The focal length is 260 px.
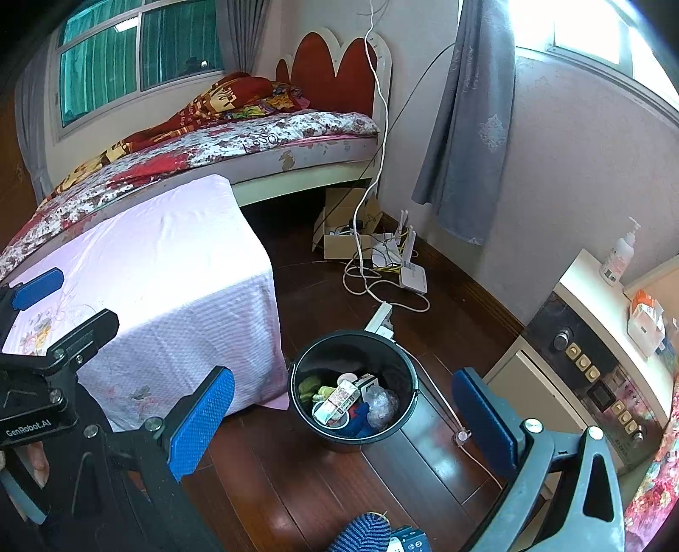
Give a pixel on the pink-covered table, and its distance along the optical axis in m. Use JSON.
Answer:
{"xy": [170, 263], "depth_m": 0.388}

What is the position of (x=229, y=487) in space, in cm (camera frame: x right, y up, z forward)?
(-28.1, -48.5, 47.2)

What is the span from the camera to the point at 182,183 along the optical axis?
2.293 ft

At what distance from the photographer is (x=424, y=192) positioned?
79.3 centimetres

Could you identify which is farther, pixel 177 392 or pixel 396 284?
pixel 396 284

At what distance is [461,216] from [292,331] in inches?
25.09

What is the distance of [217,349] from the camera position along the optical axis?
430 mm

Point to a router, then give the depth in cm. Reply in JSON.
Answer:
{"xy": [414, 280], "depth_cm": 98.3}

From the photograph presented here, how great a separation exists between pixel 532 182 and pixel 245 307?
834mm

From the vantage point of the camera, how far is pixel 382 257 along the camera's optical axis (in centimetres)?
107.4

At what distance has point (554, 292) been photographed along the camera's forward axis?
372 millimetres

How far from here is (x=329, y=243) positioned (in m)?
1.04

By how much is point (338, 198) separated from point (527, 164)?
0.84m

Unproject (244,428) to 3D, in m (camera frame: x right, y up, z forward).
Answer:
(-0.261, -0.361, 0.596)

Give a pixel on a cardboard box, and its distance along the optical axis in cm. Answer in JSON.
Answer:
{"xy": [344, 242], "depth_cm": 104.4}

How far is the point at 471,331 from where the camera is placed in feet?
2.82

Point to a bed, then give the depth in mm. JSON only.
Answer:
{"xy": [255, 136], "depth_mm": 780}

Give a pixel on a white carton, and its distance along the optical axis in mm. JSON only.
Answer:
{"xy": [338, 397], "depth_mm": 540}

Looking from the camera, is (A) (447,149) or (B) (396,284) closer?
(A) (447,149)

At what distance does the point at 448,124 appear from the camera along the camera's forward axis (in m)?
0.61

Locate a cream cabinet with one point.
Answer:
[594, 340]

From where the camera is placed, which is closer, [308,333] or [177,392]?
[177,392]

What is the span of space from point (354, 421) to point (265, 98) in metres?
1.71
